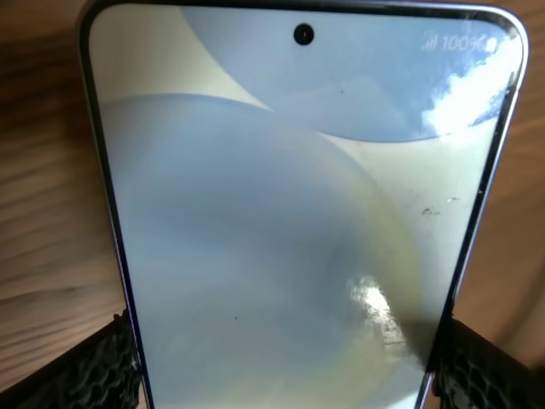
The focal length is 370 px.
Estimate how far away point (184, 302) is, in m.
0.081
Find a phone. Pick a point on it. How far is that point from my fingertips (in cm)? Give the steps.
Where the fingertips would meet: pixel (289, 335), depth ≈ 9.5 cm
Phone: pixel (300, 118), depth ≈ 6.6 cm
Ahead = object depth - fingertip depth = 6.6 - 9.5 = -2.9 cm
Right of the fingertips ≈ 0.2 cm
Down from the fingertips ≈ -4.9 cm
Distance = sqrt(ahead^2 + right^2 + down^2) = sqrt((-2.9)^2 + 0.2^2 + (-4.9)^2) = 5.7 cm
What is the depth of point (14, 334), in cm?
13.5
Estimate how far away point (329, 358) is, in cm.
8.8
